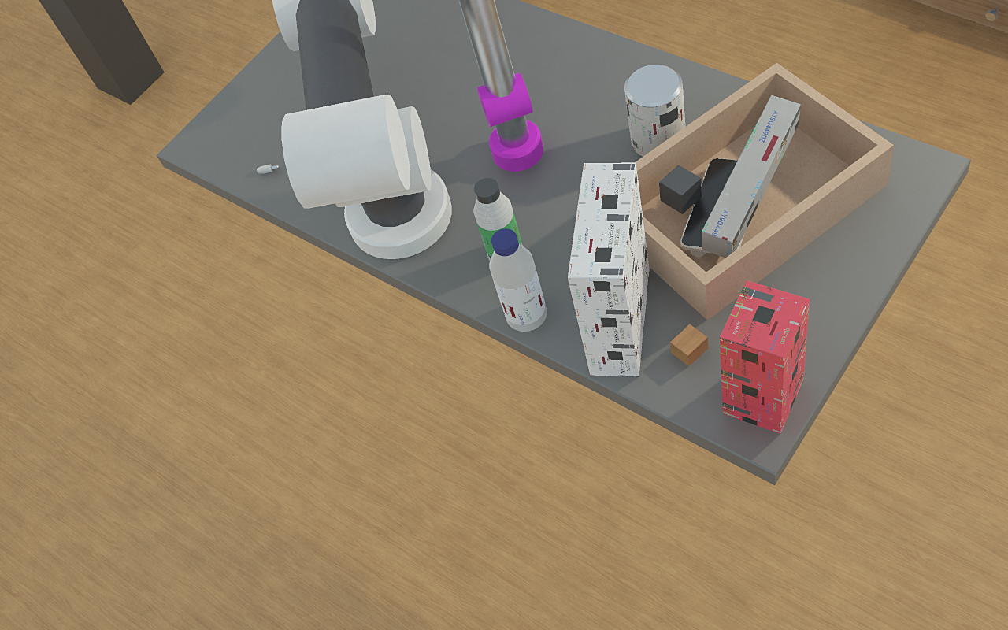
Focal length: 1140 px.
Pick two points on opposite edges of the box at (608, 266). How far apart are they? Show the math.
Actual size ≈ 25.3 cm
Edge pixels: (604, 375), (612, 163)
Size in the image = √((612 - 604)² + (375 - 163)²) = 212 px
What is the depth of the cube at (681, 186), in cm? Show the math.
Actual size ≈ 5.0 cm
Edge pixels: (665, 203), (694, 174)
Size in the image = √((694 - 665)² + (203 - 174)²) = 41 px
Depth = focal length × actual size / size in the image = 1140 × 5.0 / 41 = 139.0 cm
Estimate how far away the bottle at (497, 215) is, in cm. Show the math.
Actual size ≈ 4.6 cm
Edge pixels: (476, 222), (512, 211)
Size in the image = √((512 - 476)² + (222 - 211)²) = 38 px
Depth = focal length × actual size / size in the image = 1140 × 4.6 / 38 = 138.0 cm
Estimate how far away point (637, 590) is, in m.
2.156
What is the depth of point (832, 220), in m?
1.411
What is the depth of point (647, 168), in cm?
143.7
